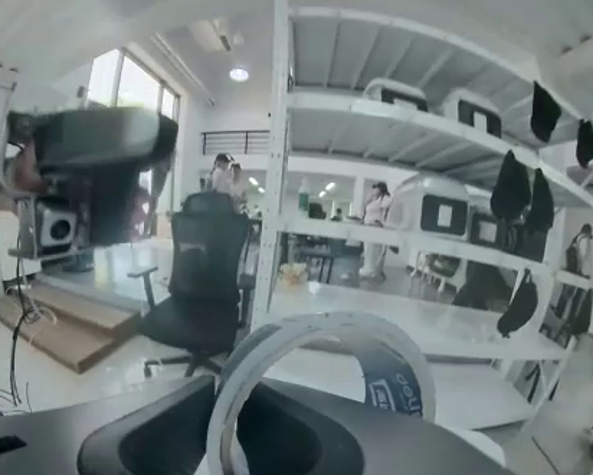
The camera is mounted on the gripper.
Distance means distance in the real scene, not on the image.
Operator: how far between the spot at pixel x=101, y=143 and the spot at pixel x=207, y=112
Tell me briefly.
Robot: Around 7197 mm.
Operator: Range to the spot at pixel x=114, y=314? Tell me briefly.
Robot: Approximately 1213 mm.
Operator: what is distance between the spot at pixel x=43, y=386 and the spot at pixel x=94, y=374
Tell me briefly.
Robot: ~343 mm
